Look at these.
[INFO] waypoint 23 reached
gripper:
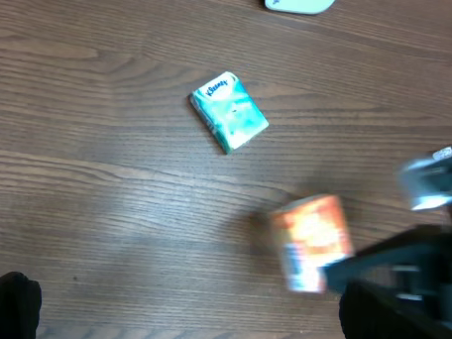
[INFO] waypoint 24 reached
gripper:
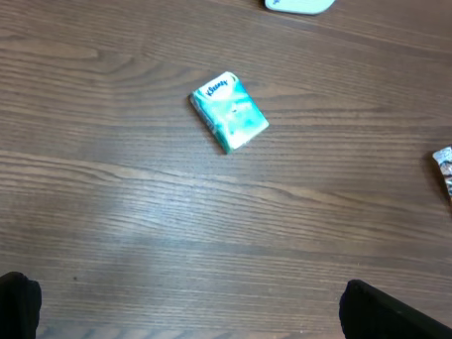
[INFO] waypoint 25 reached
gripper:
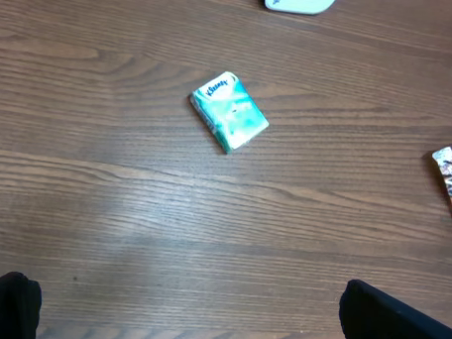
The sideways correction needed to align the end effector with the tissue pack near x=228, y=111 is 4.3 cm to the right.
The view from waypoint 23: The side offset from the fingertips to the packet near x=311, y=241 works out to 10.7 cm to the right.
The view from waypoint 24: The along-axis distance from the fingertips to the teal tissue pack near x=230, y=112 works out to 26.3 cm.
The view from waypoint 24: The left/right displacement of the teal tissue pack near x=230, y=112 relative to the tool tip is 4.5 cm to the right.
